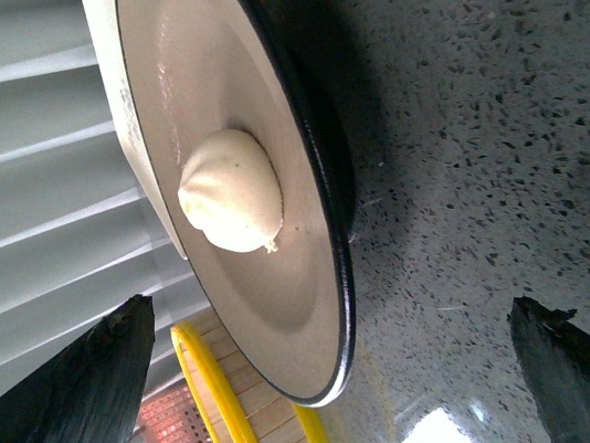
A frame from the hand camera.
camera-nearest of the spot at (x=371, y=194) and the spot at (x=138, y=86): the spot at (x=371, y=194)
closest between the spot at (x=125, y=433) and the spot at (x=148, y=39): the spot at (x=125, y=433)
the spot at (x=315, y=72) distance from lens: 17.8 centimeters
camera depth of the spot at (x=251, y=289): 25.6 centimeters
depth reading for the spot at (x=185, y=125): 27.0 centimeters
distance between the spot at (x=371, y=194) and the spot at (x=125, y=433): 12.2 centimeters
